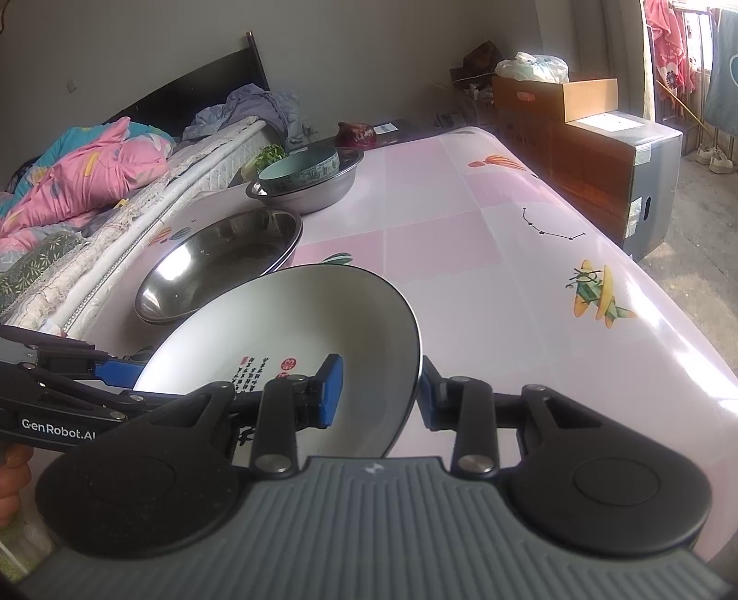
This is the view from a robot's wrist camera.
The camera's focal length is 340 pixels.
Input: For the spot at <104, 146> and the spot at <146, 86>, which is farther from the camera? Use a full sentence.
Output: Between the spot at <104, 146> and the spot at <146, 86>, the greater distance from the camera belongs to the spot at <146, 86>.
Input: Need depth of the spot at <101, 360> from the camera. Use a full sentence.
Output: From the lens, the spot at <101, 360> is about 16.6 centimeters away.
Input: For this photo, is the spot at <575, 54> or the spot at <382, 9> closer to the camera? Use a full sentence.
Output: Of the spot at <575, 54> and the spot at <382, 9>, the lower depth value goes to the spot at <575, 54>.
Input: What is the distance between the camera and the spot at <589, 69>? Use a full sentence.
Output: The distance between the lens and the spot at <589, 69> is 105.7 centimeters.
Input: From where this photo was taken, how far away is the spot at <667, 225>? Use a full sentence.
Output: Relative to the camera, the spot at <667, 225> sits at a depth of 83.5 centimeters.
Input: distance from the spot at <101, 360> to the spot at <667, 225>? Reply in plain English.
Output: Straight-line distance, the spot at <101, 360> to the spot at <667, 225>: 136.2 centimeters.
